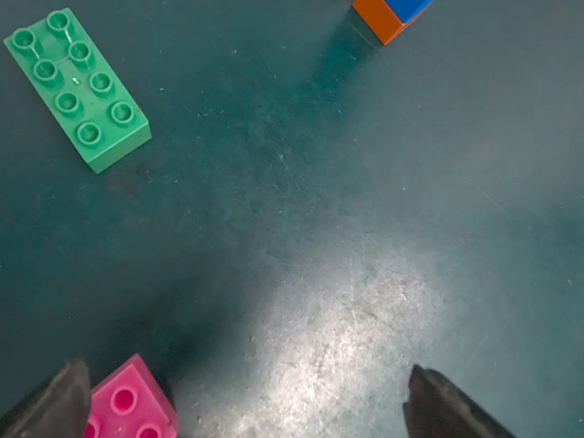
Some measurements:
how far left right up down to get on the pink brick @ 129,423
Left by 4.5 cm, then down by 4.1 cm

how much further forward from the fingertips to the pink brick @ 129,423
~1.7 cm

